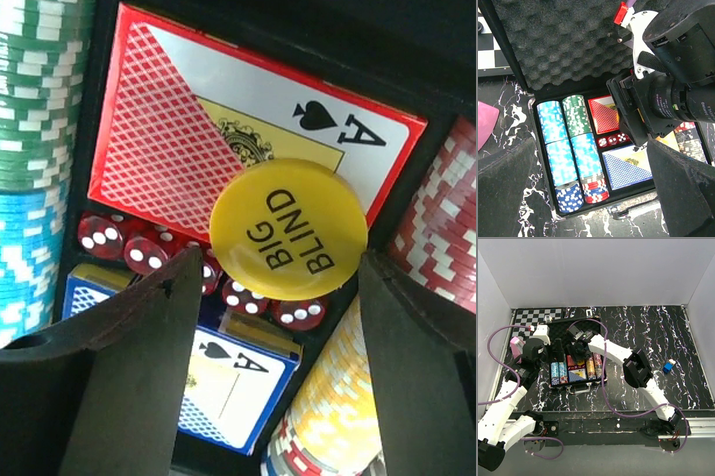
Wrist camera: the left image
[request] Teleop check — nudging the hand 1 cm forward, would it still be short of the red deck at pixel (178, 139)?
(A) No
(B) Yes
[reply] (B)
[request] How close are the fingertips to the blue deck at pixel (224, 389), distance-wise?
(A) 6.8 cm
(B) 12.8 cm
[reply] (A)
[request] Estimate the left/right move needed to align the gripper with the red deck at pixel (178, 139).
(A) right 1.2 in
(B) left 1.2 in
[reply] (B)
